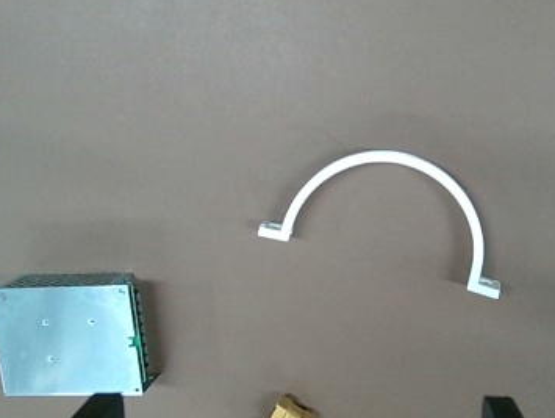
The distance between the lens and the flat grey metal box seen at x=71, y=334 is 53.2 centimeters.
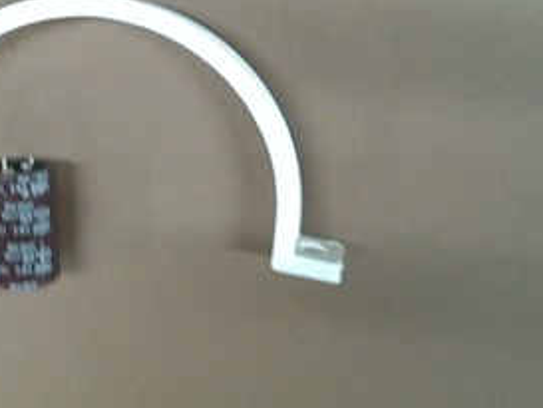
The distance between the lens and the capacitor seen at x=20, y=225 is 28.0 centimeters.
